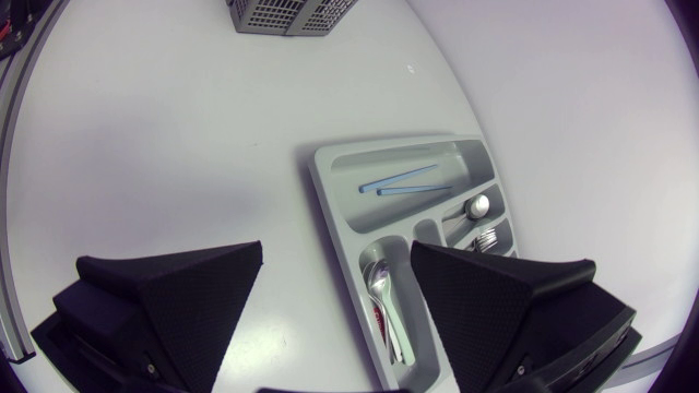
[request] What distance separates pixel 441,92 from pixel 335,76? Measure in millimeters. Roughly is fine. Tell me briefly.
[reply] It comes to 310 millimetres.
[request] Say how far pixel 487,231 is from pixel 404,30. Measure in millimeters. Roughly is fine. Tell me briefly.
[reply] It comes to 504 millimetres.
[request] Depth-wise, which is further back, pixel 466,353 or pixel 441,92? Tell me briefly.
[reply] Probably pixel 441,92.
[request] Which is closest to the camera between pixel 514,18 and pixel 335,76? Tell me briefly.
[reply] Pixel 335,76 is in front.
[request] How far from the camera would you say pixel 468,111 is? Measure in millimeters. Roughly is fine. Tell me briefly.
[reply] Somewhere near 562 millimetres.
